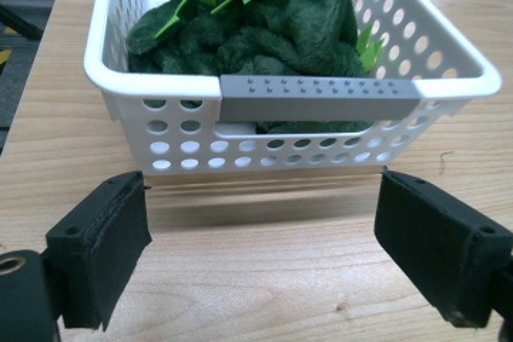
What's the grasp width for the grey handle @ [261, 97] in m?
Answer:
0.016
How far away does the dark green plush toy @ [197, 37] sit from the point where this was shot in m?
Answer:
0.174
